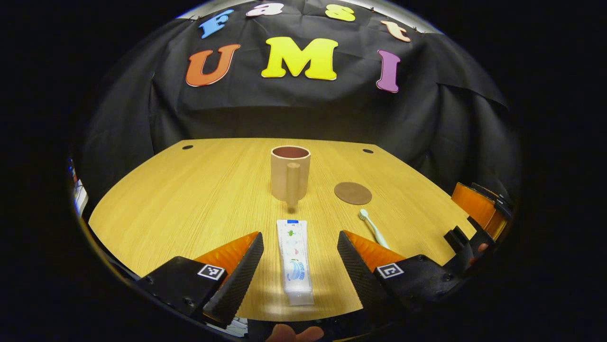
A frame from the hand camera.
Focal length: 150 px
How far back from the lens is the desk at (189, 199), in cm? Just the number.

24.3

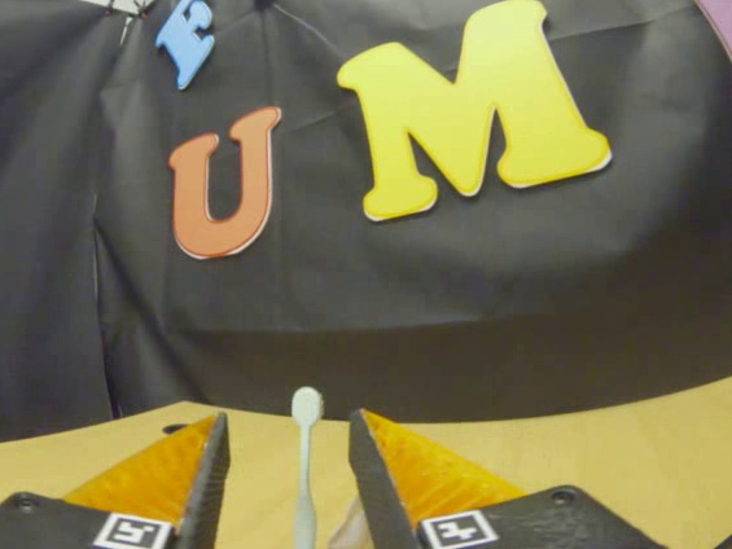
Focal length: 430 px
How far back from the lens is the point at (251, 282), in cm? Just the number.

71.6

